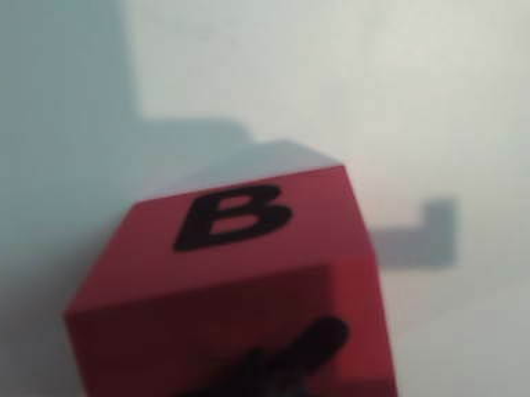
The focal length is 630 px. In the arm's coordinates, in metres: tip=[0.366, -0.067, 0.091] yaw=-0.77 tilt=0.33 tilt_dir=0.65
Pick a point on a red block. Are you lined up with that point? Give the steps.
Red block: at (211, 274)
Where the gripper would land: (272, 340)
Offset right in the image ≈ -0.010 m
Offset up in the image ≈ 0.009 m
Image right, in the arm's axes = (cos(yaw), sin(yaw)) = (cos(-0.77), sin(-0.77)) = (0.718, -0.696)
Image up, in the arm's axes = (-sin(yaw), cos(yaw)) = (0.696, 0.718)
Move = offset right × image right + offset up × image up = -0.010 × (0.718, -0.696) + 0.009 × (0.696, 0.718) = (-0.001, 0.013) m
Target = tip + move = (0.366, -0.067) + (-0.001, 0.013) = (0.365, -0.054) m
Distance to move = √((-0.001)² + 0.013²) = 0.013 m
Lined up (within 0.02 m)? 0.013 < 0.02, so yes
